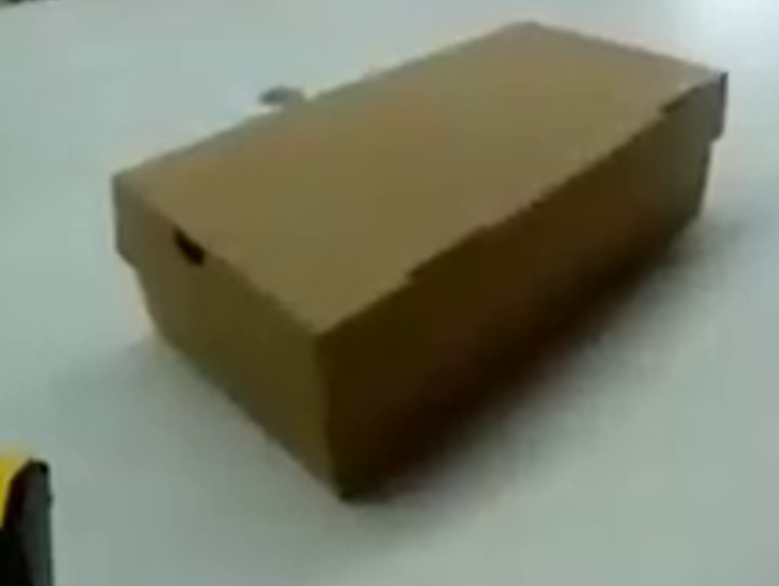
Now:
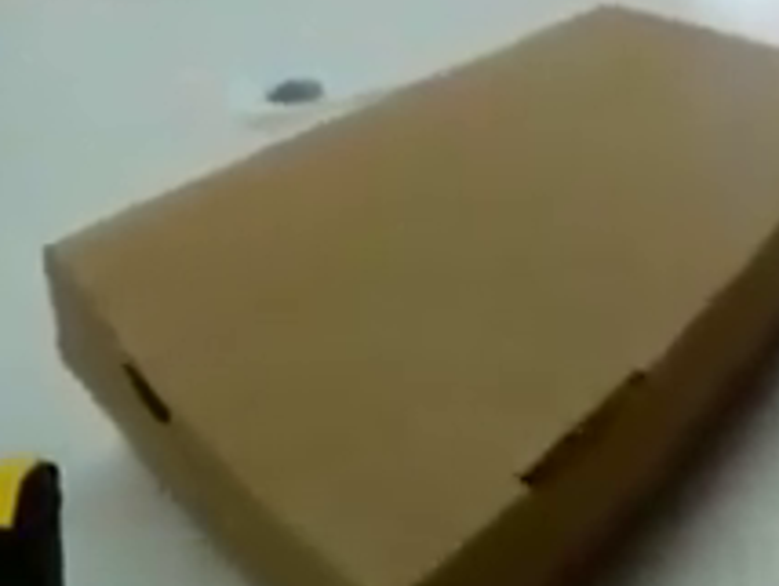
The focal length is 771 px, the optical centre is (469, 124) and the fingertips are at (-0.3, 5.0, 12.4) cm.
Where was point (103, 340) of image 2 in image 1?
[156, 225]
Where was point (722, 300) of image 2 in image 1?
[553, 197]
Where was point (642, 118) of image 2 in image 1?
[522, 96]
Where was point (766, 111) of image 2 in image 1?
[616, 92]
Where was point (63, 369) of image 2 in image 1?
[117, 260]
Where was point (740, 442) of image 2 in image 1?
[599, 328]
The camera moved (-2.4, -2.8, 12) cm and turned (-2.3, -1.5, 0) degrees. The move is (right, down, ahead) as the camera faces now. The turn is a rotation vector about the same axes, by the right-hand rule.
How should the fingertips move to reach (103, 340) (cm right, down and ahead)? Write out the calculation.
Match in image 1: (156, 225)
Lens distortion: too large to triangulate
Depth ≈ 17.9 cm
Right of the camera ≈ -9.5 cm
Down from the camera ≈ 5.6 cm
From the fingertips = (right, down, depth) - fingertips = (-9.5, 5.6, 17.9) - (-0.3, 5.0, 12.4) = (-9.2, 0.6, 5.5) cm
If I closed now, would that point be between the fingertips? no
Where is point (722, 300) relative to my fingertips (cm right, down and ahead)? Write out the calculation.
Match in image 1: (553, 197)
Lens distortion: too large to triangulate
Depth ≈ 18.8 cm
Right of the camera ≈ 6.5 cm
Down from the camera ≈ 4.5 cm
From the fingertips = (right, down, depth) - fingertips = (6.5, 4.5, 18.8) - (-0.3, 5.0, 12.4) = (6.8, -0.5, 6.4) cm
If I closed now, would that point be between the fingertips? no
